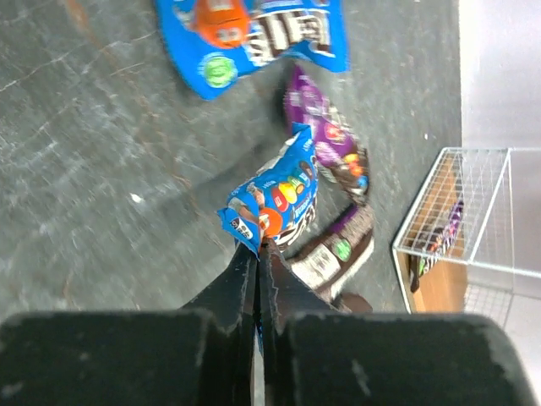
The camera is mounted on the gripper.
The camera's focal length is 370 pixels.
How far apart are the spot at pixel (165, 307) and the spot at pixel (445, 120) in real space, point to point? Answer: roughly 47.6 cm
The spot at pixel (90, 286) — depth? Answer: roughly 17.1 cm
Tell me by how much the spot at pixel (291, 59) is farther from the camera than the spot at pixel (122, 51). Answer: roughly 9.0 cm
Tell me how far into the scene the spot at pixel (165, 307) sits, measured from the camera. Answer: roughly 20.3 cm
